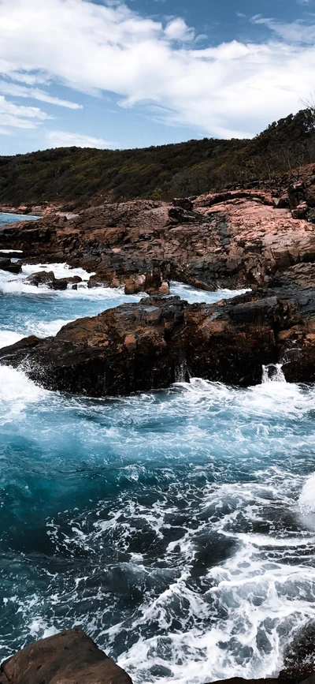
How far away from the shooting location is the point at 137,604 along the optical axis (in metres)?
5.75

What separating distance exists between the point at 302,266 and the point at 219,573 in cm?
1827

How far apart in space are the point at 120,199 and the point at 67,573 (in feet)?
206

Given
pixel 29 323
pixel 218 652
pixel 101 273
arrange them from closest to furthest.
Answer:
pixel 218 652, pixel 29 323, pixel 101 273

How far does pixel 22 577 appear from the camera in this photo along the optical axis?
623 cm

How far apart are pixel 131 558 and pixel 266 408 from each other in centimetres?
609

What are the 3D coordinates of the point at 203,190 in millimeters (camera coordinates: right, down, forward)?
(5582, -18320, 56406)

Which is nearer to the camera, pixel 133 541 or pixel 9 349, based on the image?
pixel 133 541

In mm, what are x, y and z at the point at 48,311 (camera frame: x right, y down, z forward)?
(-4829, -1360, 20609)

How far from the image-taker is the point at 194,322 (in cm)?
1369

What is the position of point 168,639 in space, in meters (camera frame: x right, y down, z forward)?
(0.13, 3.34, 5.24)

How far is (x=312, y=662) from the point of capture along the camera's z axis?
4777 mm

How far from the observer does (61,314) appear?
20.1 metres

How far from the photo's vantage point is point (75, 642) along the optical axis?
3812mm

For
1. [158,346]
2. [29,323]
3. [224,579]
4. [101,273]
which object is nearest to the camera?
[224,579]

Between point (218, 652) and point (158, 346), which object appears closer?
point (218, 652)

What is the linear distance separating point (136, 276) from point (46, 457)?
1672cm

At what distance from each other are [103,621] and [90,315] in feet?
50.8

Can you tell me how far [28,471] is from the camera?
883 centimetres

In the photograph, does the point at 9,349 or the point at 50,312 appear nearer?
the point at 9,349

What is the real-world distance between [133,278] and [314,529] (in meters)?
19.4

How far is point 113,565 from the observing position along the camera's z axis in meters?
6.43

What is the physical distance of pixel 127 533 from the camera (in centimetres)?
709
